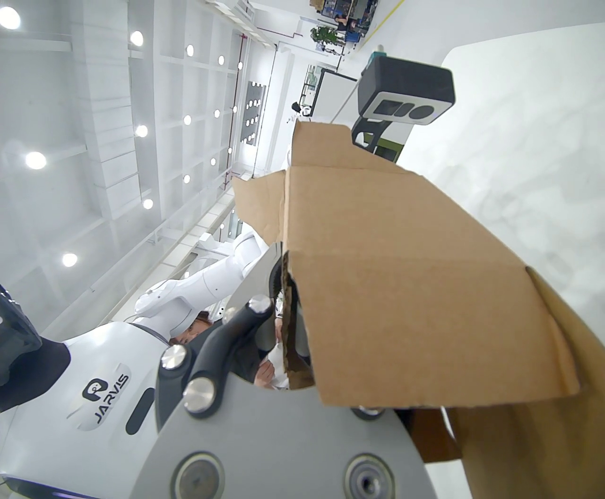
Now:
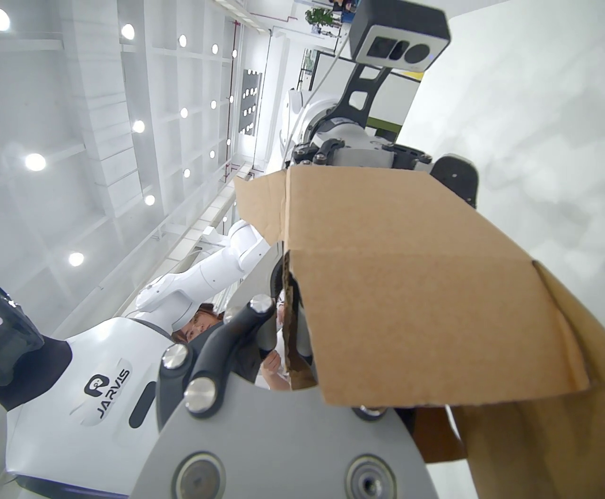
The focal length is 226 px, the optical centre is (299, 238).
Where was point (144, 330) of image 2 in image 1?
[143, 335]
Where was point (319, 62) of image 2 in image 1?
[323, 79]
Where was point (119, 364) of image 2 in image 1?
[118, 369]
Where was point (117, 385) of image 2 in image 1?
[115, 390]
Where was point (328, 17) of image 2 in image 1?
[333, 36]
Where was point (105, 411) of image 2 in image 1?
[103, 416]
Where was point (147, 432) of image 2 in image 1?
[145, 436]
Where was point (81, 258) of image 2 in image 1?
[74, 259]
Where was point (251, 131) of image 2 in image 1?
[253, 141]
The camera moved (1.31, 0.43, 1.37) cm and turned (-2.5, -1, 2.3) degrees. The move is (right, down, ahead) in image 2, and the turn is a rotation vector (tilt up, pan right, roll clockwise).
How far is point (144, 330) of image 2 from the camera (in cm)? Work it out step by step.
In image 1: (143, 335)
Lens distortion: too large to triangulate
Depth by eye: about 43.1 cm
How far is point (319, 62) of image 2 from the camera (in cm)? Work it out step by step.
In image 1: (323, 79)
Lens distortion: too large to triangulate
Depth by eye: about 126.5 cm
